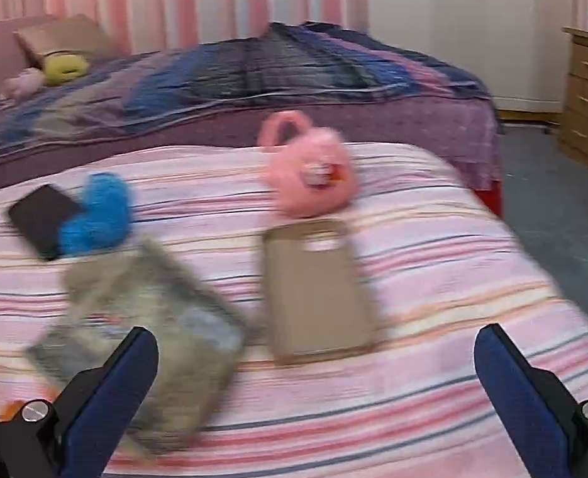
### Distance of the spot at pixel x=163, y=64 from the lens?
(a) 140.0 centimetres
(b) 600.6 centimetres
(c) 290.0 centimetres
a

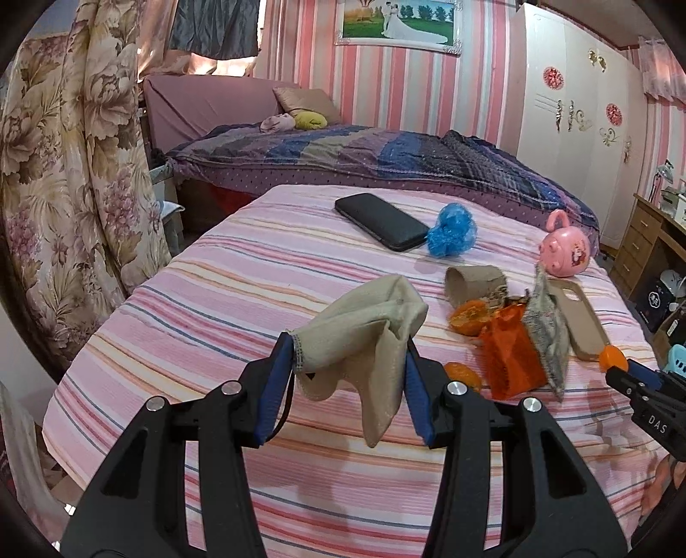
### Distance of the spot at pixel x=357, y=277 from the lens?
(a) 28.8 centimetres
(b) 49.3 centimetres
a

